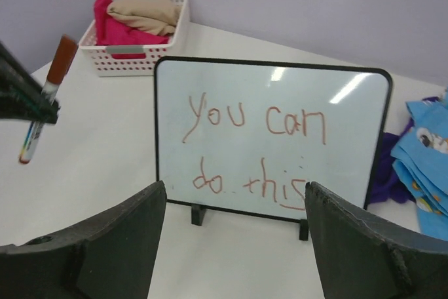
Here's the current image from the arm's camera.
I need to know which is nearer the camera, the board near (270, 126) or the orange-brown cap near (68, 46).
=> The orange-brown cap, I think.
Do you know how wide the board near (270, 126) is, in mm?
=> The board near (270, 126): about 208 mm.
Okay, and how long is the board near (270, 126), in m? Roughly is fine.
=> Looks like 0.29 m.
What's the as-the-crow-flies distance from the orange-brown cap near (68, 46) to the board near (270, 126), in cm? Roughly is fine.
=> Roughly 23 cm in a straight line.
